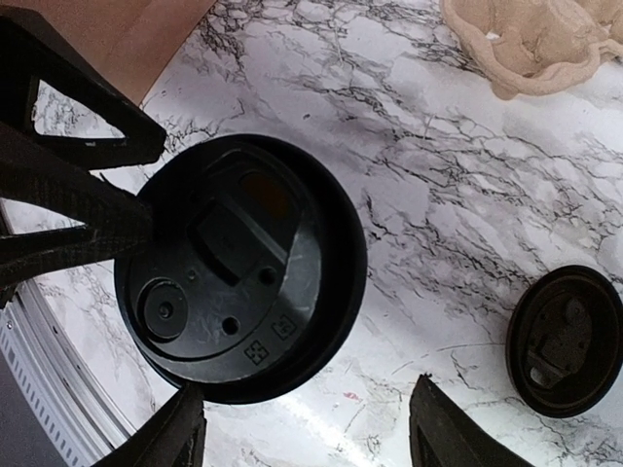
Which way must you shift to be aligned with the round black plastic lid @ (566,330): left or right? Right
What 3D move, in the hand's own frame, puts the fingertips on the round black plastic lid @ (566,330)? Right 162mm, down 38mm and forward 53mm
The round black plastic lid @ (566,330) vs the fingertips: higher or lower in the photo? Higher
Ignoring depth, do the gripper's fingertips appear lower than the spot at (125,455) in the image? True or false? False
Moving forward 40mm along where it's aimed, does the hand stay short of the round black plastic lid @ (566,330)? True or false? True
